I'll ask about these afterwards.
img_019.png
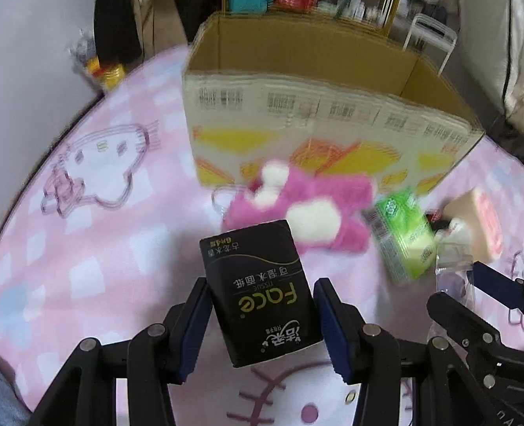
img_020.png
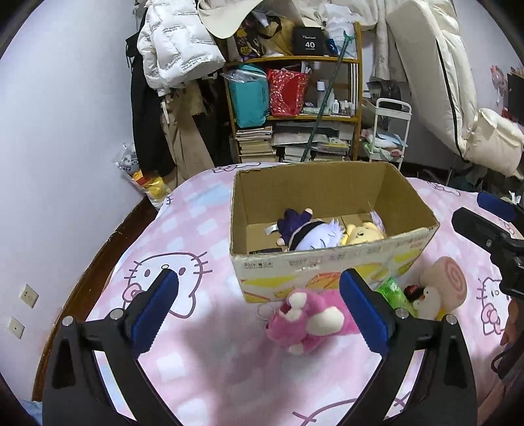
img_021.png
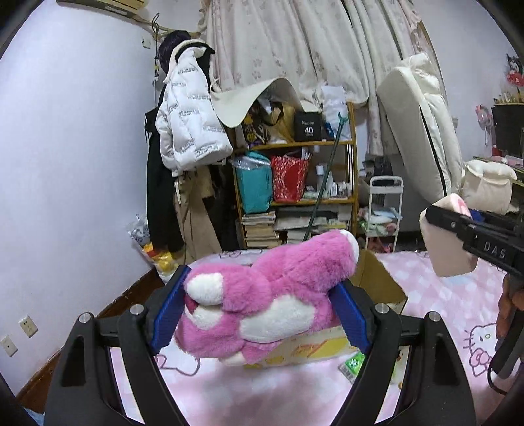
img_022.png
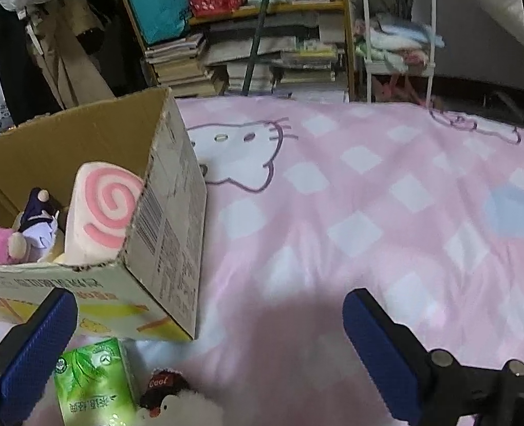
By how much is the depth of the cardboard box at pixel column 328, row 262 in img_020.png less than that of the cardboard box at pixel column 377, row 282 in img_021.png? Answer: 114 mm
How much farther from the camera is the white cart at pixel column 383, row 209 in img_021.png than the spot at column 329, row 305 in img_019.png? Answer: 903 mm
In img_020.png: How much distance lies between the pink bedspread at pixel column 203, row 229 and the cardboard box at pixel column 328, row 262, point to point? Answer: 248 mm
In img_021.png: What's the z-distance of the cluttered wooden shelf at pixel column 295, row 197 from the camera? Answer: 1110 mm
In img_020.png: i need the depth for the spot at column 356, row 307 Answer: 84 mm
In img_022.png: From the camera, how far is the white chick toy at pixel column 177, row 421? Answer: 137 mm
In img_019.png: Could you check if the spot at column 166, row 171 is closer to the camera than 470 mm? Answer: yes
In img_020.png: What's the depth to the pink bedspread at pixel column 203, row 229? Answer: 362 mm
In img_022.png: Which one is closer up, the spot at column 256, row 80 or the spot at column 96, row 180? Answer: the spot at column 96, row 180
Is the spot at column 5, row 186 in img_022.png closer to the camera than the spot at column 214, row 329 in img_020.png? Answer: no
